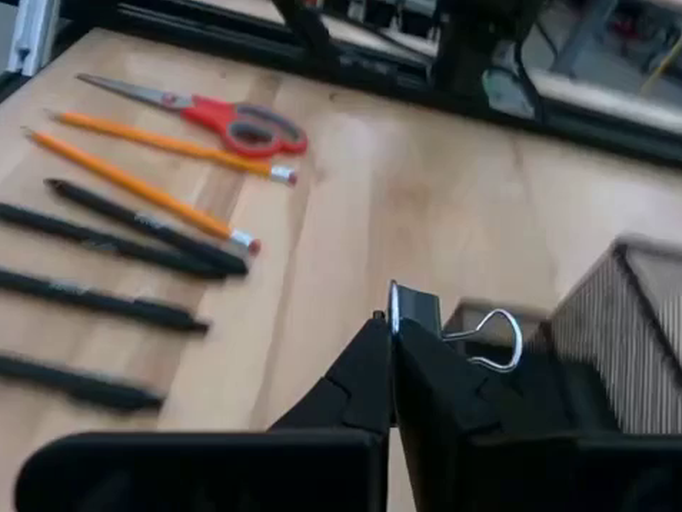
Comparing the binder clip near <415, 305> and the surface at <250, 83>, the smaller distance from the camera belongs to the binder clip near <415, 305>.
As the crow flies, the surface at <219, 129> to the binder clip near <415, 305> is 28.5 centimetres.
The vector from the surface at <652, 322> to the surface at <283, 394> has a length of 16.8 centimetres.
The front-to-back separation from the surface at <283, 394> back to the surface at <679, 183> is 26.0 centimetres.
